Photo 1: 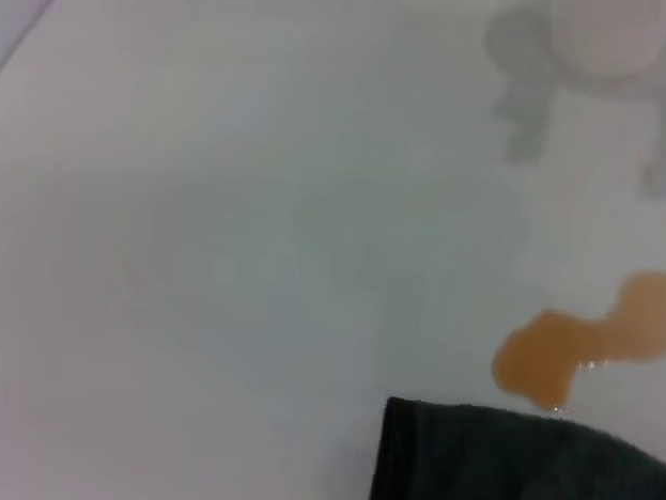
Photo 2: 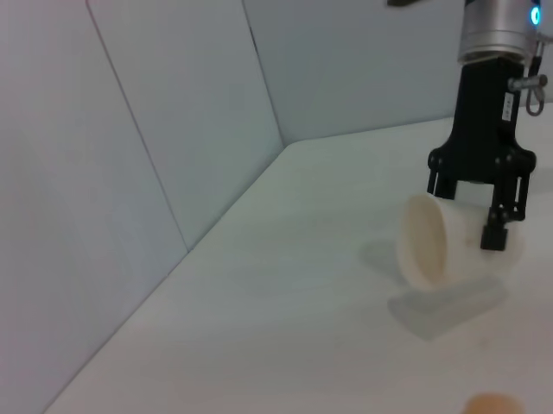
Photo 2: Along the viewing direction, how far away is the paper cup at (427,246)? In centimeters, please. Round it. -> 43 centimetres
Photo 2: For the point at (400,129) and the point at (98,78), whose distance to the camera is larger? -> the point at (400,129)
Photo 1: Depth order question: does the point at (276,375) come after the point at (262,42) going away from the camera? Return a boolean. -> false
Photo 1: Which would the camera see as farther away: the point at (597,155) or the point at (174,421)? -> the point at (597,155)
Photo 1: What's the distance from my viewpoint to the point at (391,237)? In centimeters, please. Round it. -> 29 centimetres
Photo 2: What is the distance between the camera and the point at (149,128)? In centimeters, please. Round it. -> 64 centimetres
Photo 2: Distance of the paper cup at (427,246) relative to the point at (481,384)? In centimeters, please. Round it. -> 11 centimetres
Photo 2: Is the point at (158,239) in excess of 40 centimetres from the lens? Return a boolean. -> true
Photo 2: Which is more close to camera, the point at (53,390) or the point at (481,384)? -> the point at (481,384)
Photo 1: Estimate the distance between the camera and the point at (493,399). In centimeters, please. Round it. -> 24 centimetres
